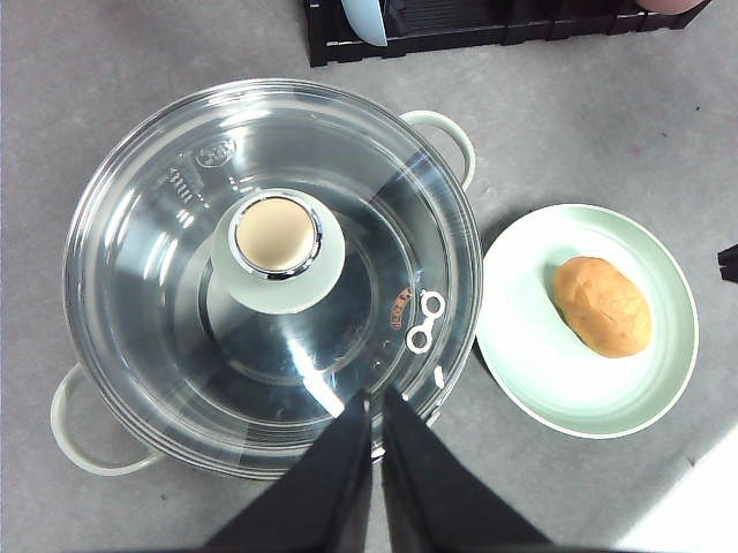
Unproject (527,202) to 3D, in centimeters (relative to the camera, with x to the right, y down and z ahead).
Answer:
(13.8, -7.1, 50.5)

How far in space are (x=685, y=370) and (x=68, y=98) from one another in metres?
0.603

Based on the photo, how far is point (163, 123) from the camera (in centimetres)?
32.1

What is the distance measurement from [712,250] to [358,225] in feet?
1.171

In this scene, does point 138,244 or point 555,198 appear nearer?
point 138,244

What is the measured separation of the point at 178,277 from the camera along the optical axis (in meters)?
0.384

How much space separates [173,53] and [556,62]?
0.378 m

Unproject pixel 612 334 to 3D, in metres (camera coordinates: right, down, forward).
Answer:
(0.191, 0.049, 0.438)

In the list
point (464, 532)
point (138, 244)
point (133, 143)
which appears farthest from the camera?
point (138, 244)

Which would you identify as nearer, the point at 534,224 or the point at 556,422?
the point at 556,422

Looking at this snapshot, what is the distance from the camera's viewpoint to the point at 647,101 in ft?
1.792

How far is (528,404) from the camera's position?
0.447 m

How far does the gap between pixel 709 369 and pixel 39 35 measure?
68.9 cm

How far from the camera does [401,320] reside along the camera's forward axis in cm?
40.5

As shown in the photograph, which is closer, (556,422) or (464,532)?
(464,532)

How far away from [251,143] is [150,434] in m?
0.196

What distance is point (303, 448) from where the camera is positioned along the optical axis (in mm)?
306

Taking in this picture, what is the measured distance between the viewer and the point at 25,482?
1.297ft

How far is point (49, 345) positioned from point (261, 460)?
0.241 metres

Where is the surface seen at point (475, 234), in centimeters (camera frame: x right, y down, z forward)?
(5.9, -2.6, 33.5)

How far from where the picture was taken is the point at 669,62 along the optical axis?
56.1 centimetres

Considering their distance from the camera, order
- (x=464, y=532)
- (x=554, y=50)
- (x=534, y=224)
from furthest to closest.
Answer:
(x=554, y=50), (x=534, y=224), (x=464, y=532)

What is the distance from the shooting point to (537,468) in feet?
1.465
